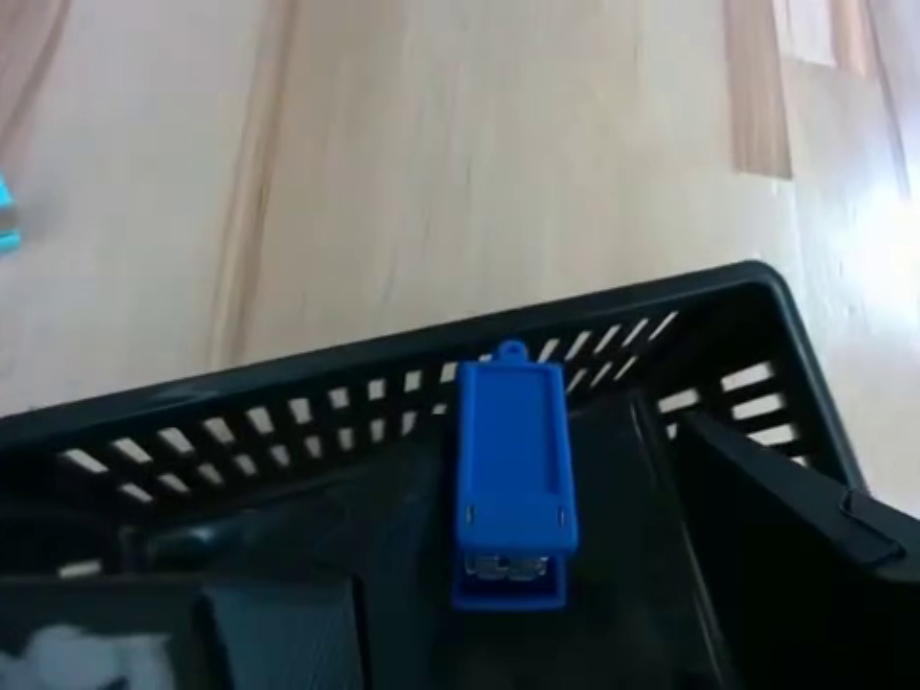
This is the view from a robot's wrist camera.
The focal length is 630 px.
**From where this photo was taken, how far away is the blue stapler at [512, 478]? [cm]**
around 9.1 centimeters

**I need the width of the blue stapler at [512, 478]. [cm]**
around 1.7 centimeters

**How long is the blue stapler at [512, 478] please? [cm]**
around 4.4 centimeters

